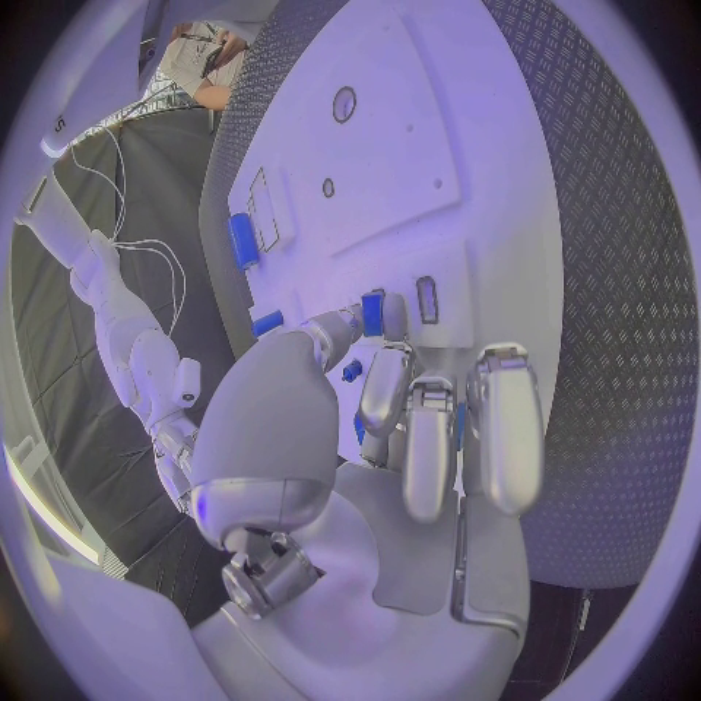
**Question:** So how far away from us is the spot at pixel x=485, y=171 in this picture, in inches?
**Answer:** 2.9 inches

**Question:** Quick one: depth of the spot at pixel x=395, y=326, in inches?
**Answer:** 4.7 inches

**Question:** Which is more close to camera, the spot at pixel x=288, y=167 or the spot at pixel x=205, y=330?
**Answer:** the spot at pixel x=288, y=167

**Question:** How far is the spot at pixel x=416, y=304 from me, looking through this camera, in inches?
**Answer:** 4.8 inches

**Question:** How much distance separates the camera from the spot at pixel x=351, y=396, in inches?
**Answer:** 8.7 inches

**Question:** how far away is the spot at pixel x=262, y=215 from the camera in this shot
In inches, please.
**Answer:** 7.3 inches

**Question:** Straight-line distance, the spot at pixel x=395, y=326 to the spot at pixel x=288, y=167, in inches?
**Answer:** 6.5 inches

